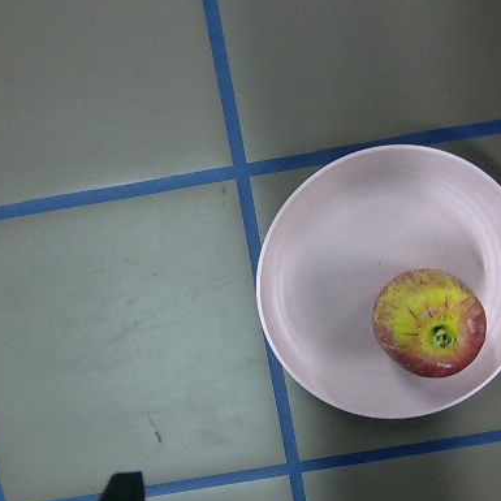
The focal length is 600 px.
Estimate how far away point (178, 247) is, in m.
0.450
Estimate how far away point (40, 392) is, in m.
0.472
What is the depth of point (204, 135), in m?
0.435
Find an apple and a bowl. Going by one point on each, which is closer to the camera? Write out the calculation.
Apple: pixel (428, 316), depth: about 38.4 cm
Bowl: pixel (383, 212), depth: about 44.1 cm
Comparison: 38.4 < 44.1
Closer to the camera: apple
